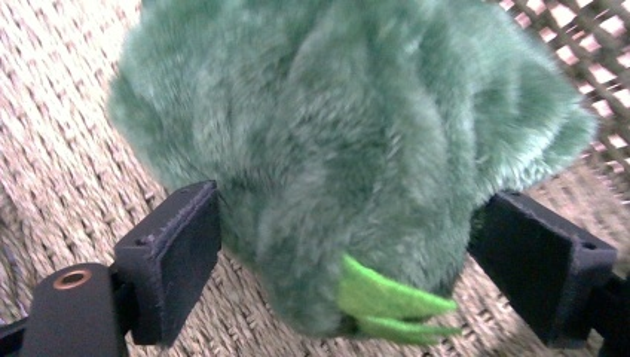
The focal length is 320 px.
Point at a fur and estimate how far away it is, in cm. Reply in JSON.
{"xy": [349, 142], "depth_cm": 8.6}
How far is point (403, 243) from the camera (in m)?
0.08
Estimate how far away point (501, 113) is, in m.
0.09
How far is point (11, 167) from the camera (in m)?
0.16
